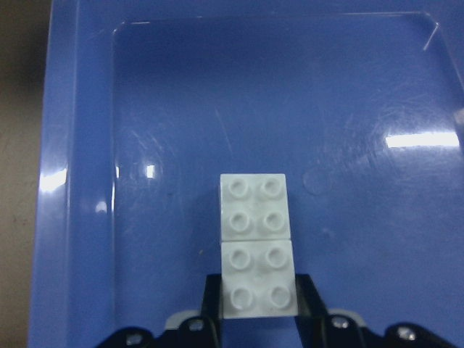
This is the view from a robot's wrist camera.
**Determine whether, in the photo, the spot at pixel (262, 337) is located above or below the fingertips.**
Below.

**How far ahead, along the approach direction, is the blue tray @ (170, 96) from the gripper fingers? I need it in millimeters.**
45 millimeters.

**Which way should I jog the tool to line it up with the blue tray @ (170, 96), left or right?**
Left.

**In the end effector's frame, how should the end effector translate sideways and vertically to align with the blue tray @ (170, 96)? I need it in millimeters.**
Left 49 millimeters, then up 101 millimeters.

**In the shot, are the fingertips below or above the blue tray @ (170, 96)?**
Below.

